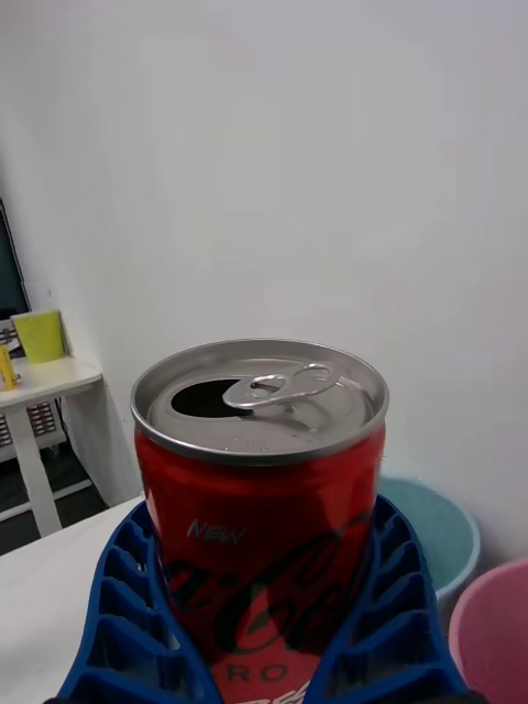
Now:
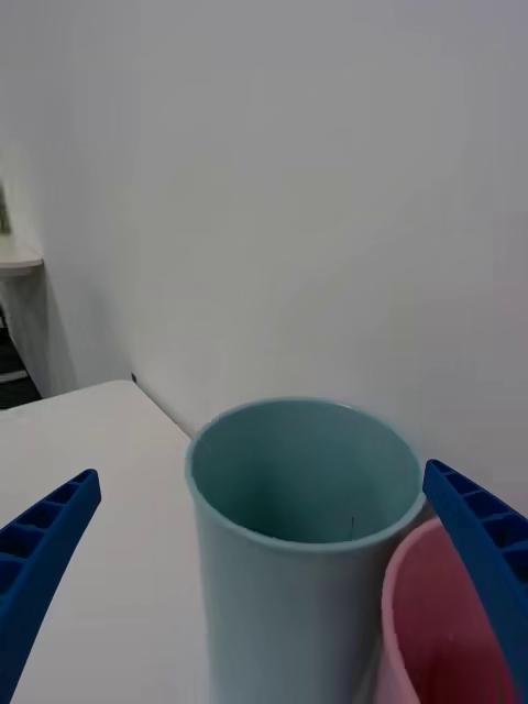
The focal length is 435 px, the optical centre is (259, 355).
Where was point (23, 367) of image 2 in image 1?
[87, 477]
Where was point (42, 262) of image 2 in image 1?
[101, 376]
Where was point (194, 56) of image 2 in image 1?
[220, 203]
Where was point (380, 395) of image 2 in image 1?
[424, 463]
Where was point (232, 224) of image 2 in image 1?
[269, 329]
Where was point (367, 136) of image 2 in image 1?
[369, 251]
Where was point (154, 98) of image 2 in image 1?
[190, 235]
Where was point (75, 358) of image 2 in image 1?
[137, 462]
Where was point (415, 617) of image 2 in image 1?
[493, 674]
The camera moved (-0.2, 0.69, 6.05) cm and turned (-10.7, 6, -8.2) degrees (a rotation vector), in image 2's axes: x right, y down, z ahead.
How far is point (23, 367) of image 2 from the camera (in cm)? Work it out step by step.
Same point in image 1: (87, 477)
Lens distortion: small
Without the rotation = (87, 477) rotated by (10.7, -6, 8.2) degrees = (27, 368)
Disparity in x = 27 - 23 = 4 px, too small to triangulate
Depth ≈ 254.8 cm
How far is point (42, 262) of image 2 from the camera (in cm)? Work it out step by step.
Same point in image 1: (101, 376)
Lens distortion: small
Without the rotation = (101, 376) rotated by (10.7, -6, 8.2) degrees = (49, 266)
Disparity in x = 49 - 42 = 7 px, too small to triangulate
Depth ≈ 139.4 cm
